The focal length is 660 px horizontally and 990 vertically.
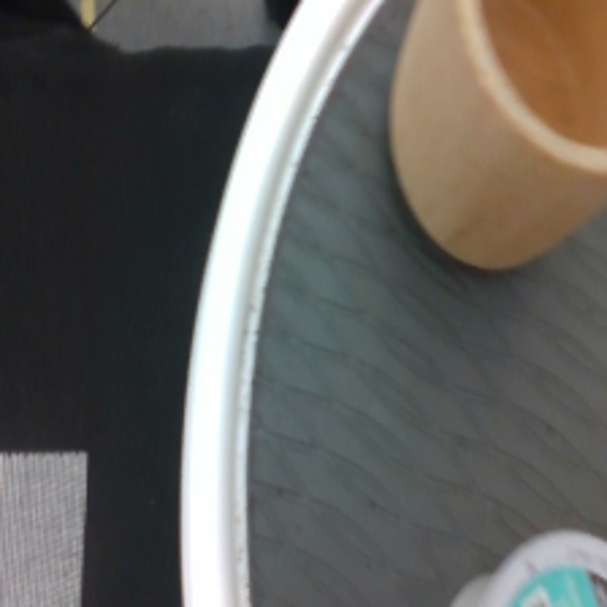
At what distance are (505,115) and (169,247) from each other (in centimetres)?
26.0

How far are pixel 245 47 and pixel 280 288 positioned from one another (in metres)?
0.233

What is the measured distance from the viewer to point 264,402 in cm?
19.0

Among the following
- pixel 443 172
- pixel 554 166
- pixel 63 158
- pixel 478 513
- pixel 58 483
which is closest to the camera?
pixel 554 166

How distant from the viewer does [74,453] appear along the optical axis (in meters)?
0.353

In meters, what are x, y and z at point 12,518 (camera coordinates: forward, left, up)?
(0.346, 0.154, -0.073)

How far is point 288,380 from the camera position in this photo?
0.630ft

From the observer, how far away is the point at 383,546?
0.623 ft

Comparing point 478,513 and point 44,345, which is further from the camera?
point 44,345

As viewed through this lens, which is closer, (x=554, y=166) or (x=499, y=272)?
(x=554, y=166)

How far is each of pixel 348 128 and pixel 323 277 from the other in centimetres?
3.2

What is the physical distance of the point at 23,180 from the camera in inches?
14.78

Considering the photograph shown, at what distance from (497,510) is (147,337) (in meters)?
0.226

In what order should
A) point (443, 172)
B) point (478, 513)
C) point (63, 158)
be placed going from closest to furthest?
point (443, 172) < point (478, 513) < point (63, 158)

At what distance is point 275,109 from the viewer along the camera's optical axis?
0.197 m

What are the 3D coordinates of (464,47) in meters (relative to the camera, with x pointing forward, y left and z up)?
(0.150, -0.034, 0.038)

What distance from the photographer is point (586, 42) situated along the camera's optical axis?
0.591ft

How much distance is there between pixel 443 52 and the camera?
0.516ft

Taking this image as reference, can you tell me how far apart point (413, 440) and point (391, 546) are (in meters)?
0.021

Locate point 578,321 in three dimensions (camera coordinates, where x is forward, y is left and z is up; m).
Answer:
(0.207, -0.082, -0.003)

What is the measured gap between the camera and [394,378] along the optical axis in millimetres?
197

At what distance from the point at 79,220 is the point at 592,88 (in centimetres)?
28.3
